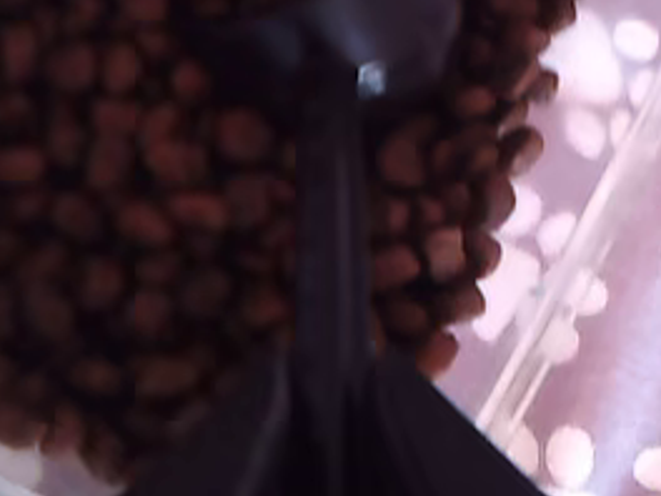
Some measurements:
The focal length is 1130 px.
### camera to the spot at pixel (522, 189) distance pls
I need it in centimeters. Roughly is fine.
23

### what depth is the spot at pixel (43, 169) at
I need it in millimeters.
171

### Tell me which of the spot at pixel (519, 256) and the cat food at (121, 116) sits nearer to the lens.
cat food at (121, 116)

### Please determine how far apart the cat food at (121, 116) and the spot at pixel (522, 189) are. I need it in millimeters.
94

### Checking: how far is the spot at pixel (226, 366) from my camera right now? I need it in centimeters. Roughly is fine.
17

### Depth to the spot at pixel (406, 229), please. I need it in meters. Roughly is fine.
0.18

